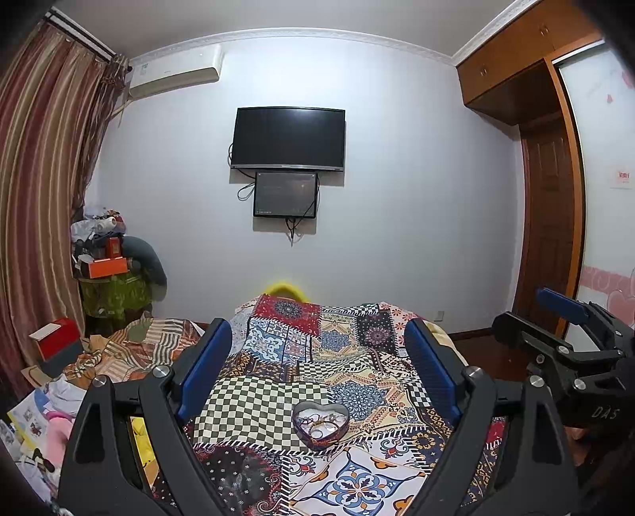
The spot at pixel (137, 193) has a depth from the camera of 4.7 ft.
Relative to the camera, the spot at pixel (210, 114) sits at a depth of 4.6 ft.
The spot at pixel (525, 212) sits 5.2 ft from the camera.
